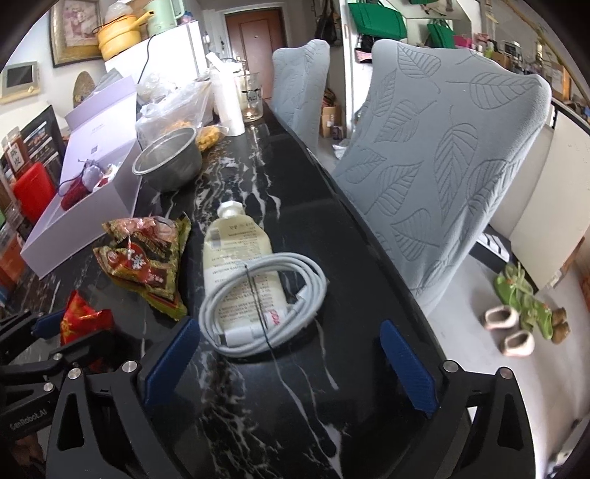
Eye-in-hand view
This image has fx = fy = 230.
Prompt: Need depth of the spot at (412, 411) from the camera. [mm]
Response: 85 mm

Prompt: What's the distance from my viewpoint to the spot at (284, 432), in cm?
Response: 9 cm

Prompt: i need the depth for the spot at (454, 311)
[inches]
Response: 32 in

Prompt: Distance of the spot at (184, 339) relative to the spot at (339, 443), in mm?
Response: 92 mm

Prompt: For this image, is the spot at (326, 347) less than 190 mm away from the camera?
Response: yes

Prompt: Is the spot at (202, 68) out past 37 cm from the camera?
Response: yes

